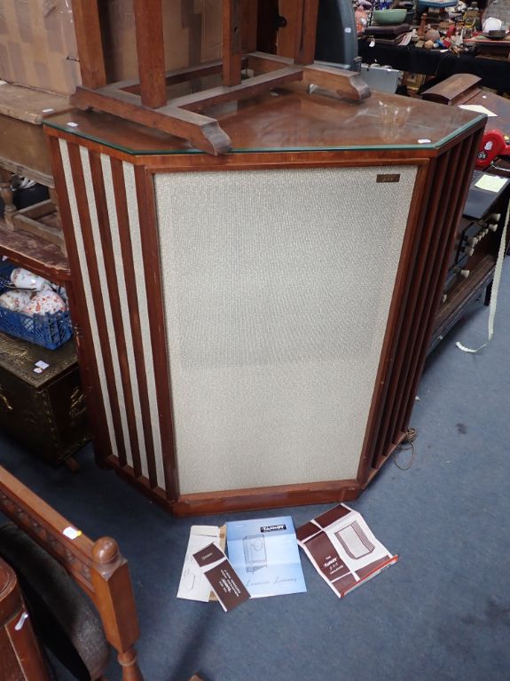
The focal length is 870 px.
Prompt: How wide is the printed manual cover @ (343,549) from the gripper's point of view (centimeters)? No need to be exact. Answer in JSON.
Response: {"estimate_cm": 19}

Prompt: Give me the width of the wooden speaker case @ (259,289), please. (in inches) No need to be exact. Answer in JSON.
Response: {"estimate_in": 42}

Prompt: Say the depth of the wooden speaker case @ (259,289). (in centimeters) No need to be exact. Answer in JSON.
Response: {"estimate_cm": 201}

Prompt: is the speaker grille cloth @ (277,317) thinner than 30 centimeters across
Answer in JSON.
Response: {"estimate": false}

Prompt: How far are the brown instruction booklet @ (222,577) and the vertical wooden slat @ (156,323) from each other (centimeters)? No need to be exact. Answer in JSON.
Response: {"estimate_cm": 75}

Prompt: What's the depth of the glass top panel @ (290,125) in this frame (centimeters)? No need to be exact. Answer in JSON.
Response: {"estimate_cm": 193}

